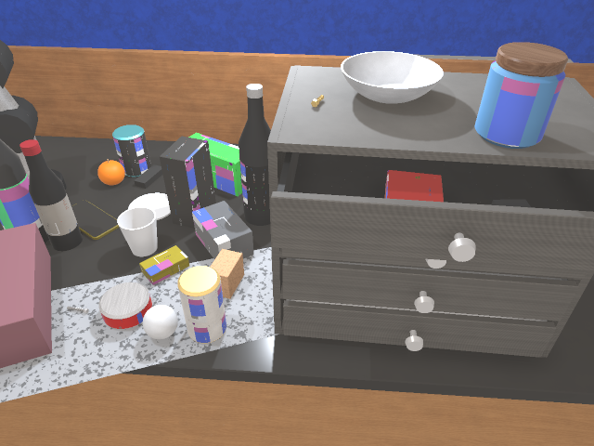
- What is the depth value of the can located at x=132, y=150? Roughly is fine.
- Roughly 1.13m
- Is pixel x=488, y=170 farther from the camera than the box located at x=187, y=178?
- No
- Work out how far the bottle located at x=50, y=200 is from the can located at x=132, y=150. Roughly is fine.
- Roughly 0.29m
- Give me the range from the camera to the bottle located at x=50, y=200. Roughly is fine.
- Roughly 0.89m
